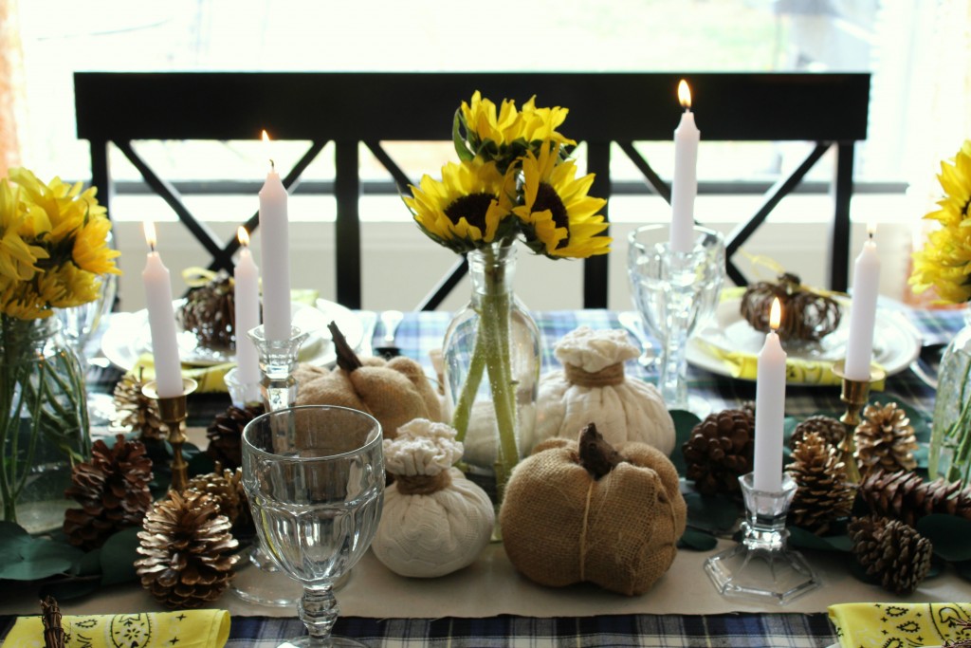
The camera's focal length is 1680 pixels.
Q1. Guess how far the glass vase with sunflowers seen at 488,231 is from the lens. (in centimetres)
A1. About 126.1 cm.

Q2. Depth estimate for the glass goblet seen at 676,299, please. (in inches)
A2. About 62.0 in.

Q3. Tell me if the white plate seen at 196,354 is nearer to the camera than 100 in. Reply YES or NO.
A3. YES.

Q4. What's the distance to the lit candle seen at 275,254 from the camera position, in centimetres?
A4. About 131.5 cm.

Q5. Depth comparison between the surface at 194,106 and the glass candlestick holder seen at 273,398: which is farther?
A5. The surface at 194,106.

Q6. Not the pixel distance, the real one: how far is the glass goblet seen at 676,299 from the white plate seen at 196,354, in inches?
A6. About 18.9 in.

